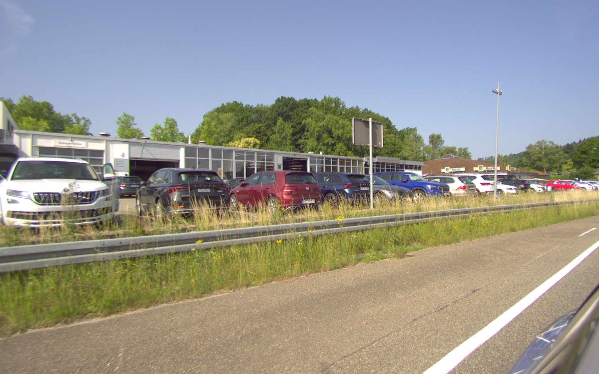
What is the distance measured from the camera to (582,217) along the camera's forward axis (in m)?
15.8

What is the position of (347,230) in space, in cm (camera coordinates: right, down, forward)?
(116, 104, 767)

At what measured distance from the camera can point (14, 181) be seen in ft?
19.5

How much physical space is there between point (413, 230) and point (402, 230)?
13.1 inches

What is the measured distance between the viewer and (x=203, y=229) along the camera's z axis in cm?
565

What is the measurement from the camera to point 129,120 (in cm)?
7090

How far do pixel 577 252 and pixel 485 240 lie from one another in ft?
7.32

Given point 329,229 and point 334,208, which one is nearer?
point 329,229

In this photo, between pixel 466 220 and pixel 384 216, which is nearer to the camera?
pixel 384 216

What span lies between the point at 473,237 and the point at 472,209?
1982mm

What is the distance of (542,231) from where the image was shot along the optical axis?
10.7 m

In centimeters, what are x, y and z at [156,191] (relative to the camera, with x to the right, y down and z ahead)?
(-387, 12, 842)

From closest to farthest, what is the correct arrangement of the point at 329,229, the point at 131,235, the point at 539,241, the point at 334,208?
the point at 131,235 < the point at 329,229 < the point at 334,208 < the point at 539,241

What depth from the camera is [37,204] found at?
5579mm

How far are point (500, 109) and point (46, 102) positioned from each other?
85.0 meters

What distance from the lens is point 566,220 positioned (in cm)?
1441

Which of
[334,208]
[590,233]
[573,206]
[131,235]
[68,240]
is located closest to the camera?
[68,240]

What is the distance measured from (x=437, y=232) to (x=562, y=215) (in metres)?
9.90

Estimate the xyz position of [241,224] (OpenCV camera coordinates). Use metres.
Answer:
(-1.15, 0.73, 6.23)

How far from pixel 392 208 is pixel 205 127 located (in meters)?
75.1

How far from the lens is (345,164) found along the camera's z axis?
1633 inches

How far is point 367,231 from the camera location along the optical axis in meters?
7.69

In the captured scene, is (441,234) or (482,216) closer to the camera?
(441,234)
